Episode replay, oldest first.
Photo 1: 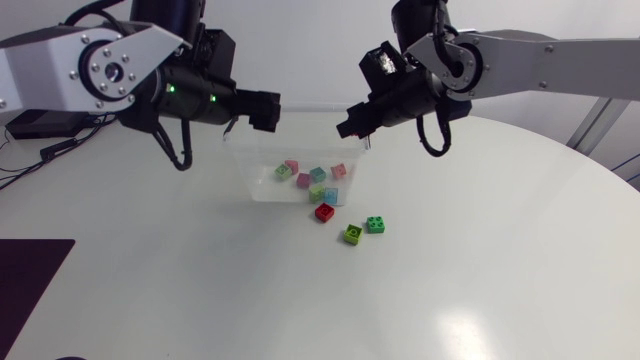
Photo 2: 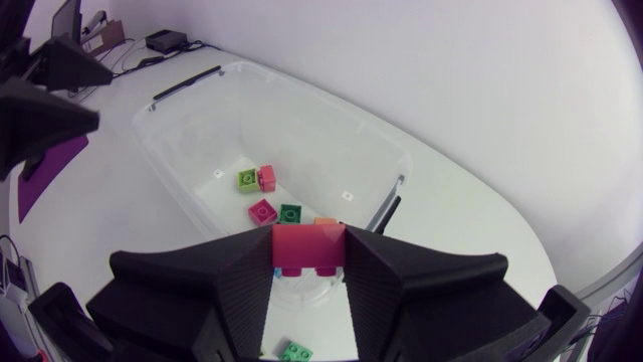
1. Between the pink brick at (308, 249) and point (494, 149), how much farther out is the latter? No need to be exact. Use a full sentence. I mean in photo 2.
The additional distance from the camera to point (494, 149), beyond the pink brick at (308, 249), is 0.33 metres.
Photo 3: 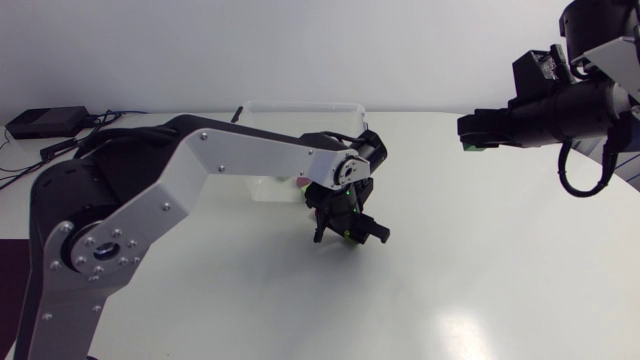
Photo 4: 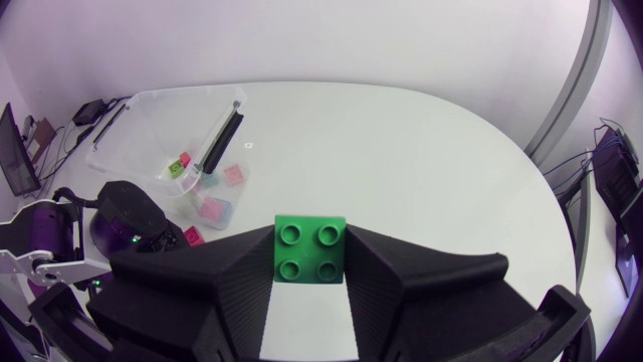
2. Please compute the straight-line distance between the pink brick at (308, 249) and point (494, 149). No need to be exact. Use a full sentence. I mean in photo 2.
Measured point to point, the pink brick at (308, 249) and point (494, 149) are 0.56 metres apart.
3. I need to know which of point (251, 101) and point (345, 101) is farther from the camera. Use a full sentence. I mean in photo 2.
Of point (251, 101) and point (345, 101), the more remote from the camera is point (345, 101).
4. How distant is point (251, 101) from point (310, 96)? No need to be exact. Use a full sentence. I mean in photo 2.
A string stretched from point (310, 96) to point (251, 101) would measure 0.11 metres.
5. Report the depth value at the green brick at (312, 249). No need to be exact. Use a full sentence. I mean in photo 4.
The green brick at (312, 249) lies at roughly 0.09 metres from the camera.
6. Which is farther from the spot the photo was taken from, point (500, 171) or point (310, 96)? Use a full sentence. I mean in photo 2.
Between point (310, 96) and point (500, 171), the one that lies farther from the camera is point (500, 171).
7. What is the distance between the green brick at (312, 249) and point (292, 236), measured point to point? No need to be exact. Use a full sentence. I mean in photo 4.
The vector from the green brick at (312, 249) to point (292, 236) has a length of 0.01 metres.
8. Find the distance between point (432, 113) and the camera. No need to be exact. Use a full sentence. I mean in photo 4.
Point (432, 113) has a depth from the camera of 0.53 metres.
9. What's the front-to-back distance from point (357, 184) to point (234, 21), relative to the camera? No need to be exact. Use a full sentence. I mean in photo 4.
Depth-wise, point (234, 21) exceeds point (357, 184) by 0.09 metres.
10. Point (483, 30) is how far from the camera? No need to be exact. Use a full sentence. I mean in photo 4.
The distance between the lens and point (483, 30) is 0.40 metres.
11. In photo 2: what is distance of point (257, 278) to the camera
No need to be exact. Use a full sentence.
The camera depth at point (257, 278) is 0.07 metres.
